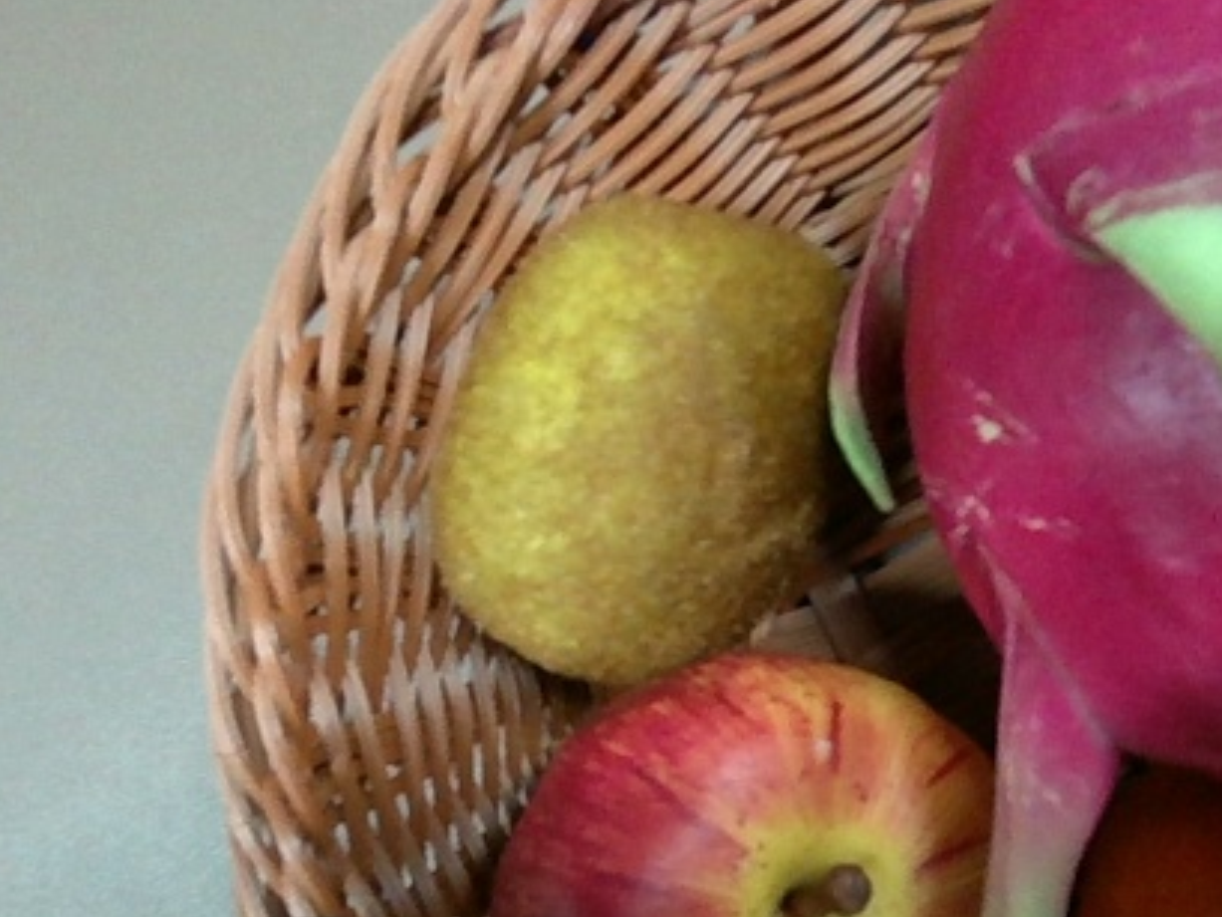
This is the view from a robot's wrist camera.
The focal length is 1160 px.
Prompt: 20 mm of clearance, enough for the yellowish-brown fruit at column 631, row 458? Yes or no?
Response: No

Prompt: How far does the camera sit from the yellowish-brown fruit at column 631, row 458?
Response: 0.147 m

